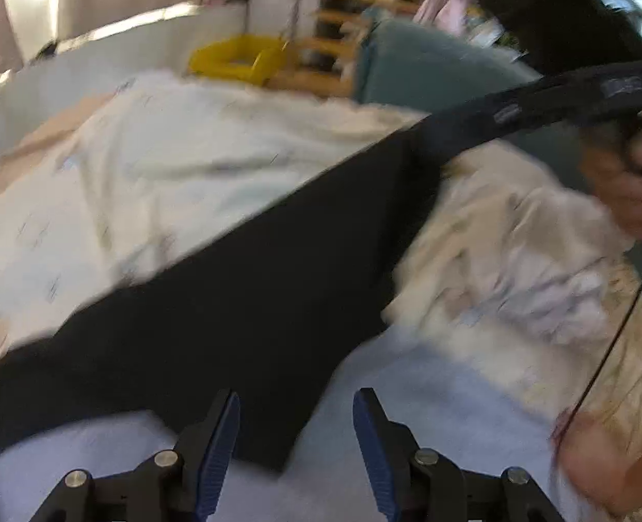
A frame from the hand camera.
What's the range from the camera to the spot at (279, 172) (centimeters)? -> 33.1 cm
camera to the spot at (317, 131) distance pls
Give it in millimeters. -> 369 mm
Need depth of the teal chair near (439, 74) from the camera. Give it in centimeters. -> 37.4 cm
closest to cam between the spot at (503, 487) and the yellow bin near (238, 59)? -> the spot at (503, 487)
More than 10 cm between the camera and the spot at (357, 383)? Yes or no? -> yes
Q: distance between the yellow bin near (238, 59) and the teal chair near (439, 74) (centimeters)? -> 203.4 cm
